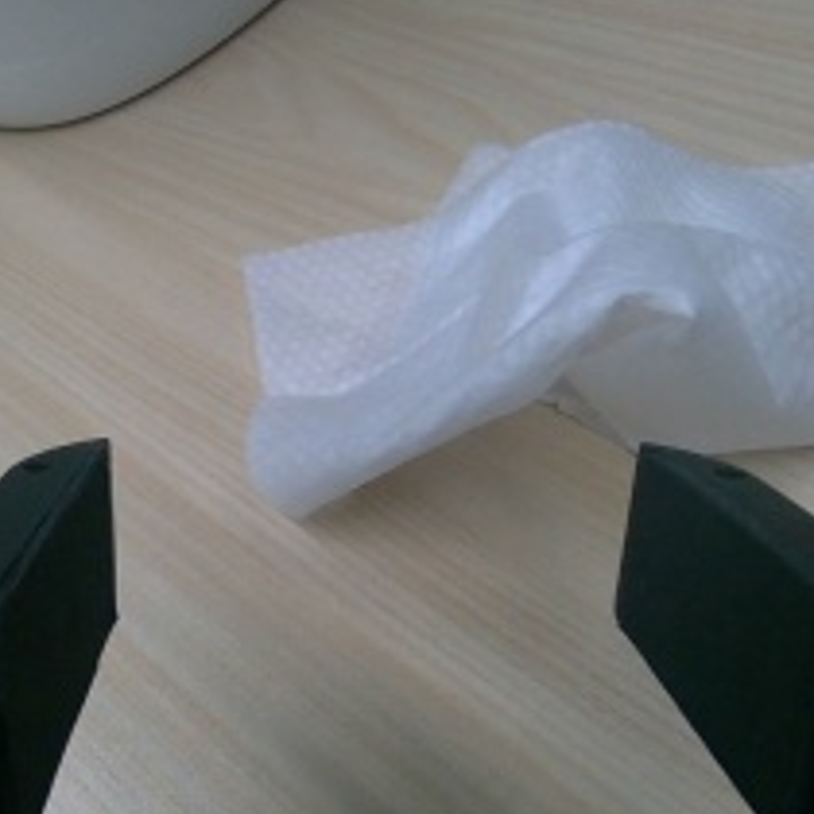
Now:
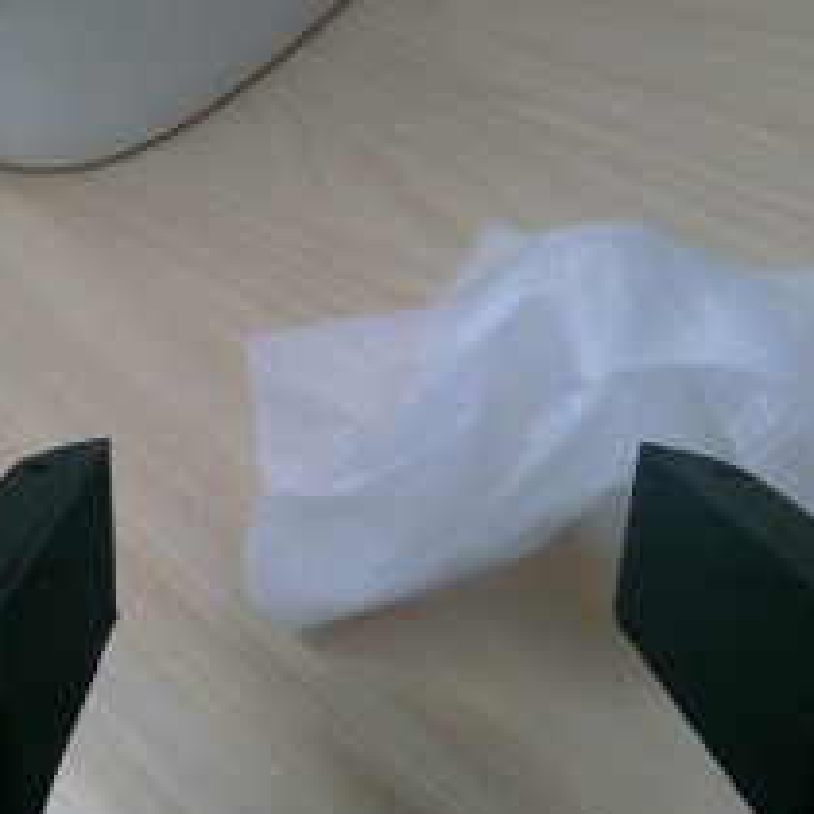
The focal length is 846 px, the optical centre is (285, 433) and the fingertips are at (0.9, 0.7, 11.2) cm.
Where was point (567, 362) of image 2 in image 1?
[561, 240]
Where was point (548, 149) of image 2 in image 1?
[532, 76]
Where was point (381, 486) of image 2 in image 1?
[382, 379]
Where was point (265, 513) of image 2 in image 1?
[267, 409]
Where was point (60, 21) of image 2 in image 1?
out of view
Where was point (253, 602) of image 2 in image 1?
[259, 490]
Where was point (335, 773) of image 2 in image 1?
[348, 652]
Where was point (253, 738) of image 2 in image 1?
[264, 626]
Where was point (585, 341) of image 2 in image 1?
[578, 224]
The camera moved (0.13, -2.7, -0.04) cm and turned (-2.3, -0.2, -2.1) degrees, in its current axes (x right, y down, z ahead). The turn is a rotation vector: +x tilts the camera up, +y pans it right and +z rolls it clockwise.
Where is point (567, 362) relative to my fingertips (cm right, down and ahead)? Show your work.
Match in image 1: (561, 240)
Lens distortion: small
Corrected for the turn = (561, 240) rotated by (2.3, 0.2, 2.1) degrees = (575, 214)
Disparity in y = 214 - 362 = -148 px
Pixels from centre = 214 - 433 = -219 px
Depth = (focal length × move down - pixels from centre × move ahead) / disparity = (846 × (-2.7) - (-219) × (-0.04)) / (-148) = (-2284.2 - 8.76) / (-148) = -2292.96 / (-148) = 15.5 cm
Right of the camera = (x - centre x) × depth / focal length = (567 - 285) × 15.5 / 846 = 5.2 cm
Down from the camera = (y - centre y) × depth / focal length = (362 - 433) × 15.5 / 846 = -1.3 cm
Offset = (right, down, depth) - fingertips = (5.2, -1.3, 15.5) - (0.9, 0.7, 11.2) = (4.3, -2.0, 4.3) cm
Between the fingers? no
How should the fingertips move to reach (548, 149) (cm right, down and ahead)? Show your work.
Match in image 1: (532, 76)
Lens distortion: small
Corrected for the turn = (532, 76) rotated by (2.3, 0.2, 2.1) degrees = (553, 44)
Disparity in y = 44 - 149 = -105 px
Pixels from centre = 44 - 433 = -389 px
Depth = (focal length × move down - pixels from centre × move ahead) / disparity = (846 × (-2.7) - (-389) × (-0.04)) / (-105) = (-2284.2 - 15.56) / (-105) = -2299.76 / (-105) = 21.9 cm
Right of the camera = (x - centre x) × depth / focal length = (548 - 285) × 21.9 / 846 = 6.8 cm
Down from the camera = (y - centre y) × depth / focal length = (149 - 433) × 21.9 / 846 = -7.4 cm
Offset = (right, down, depth) - fingertips = (6.8, -7.4, 21.9) - (0.9, 0.7, 11.2) = (5.9, -8.1, 10.7) cm
Between the fingers? no
